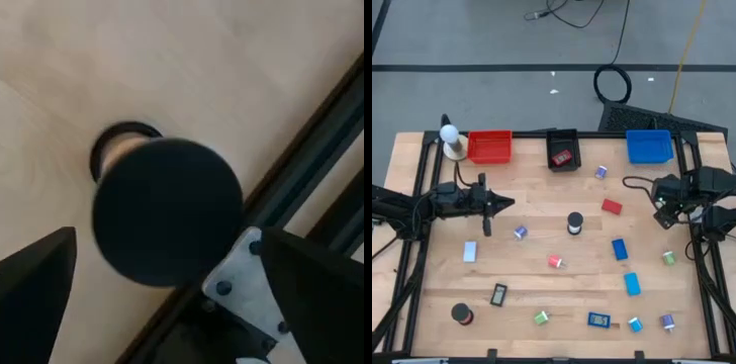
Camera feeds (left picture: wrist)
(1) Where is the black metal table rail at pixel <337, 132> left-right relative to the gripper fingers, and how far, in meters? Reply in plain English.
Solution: I need to move sideways to line up with the black metal table rail at pixel <337, 132>, and the move is 0.104 meters to the right.
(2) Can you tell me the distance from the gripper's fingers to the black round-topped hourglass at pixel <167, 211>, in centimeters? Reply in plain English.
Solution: The black round-topped hourglass at pixel <167, 211> is located 1.6 centimeters from the end effector's fingertips.
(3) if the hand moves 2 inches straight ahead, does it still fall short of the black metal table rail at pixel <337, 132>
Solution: Yes.
